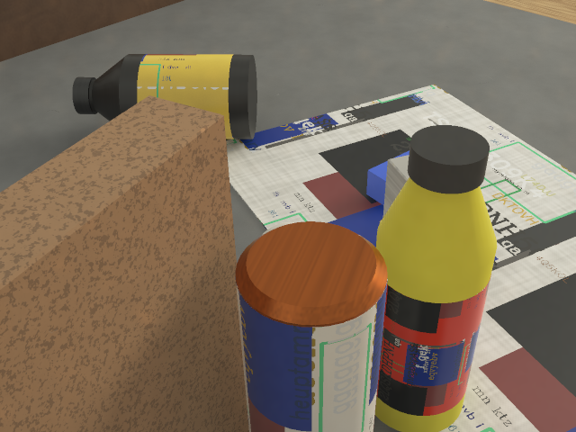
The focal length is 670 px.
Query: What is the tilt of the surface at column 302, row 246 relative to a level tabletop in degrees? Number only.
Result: 0
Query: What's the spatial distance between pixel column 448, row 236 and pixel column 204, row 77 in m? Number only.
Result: 0.31
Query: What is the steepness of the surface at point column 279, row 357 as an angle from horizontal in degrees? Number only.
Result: 90
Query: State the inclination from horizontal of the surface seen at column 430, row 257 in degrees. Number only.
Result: 68
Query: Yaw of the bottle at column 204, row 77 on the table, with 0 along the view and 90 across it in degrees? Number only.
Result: 86
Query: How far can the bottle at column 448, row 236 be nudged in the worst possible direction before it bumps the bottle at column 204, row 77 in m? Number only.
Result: 0.23
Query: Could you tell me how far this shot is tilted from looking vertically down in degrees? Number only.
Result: 53
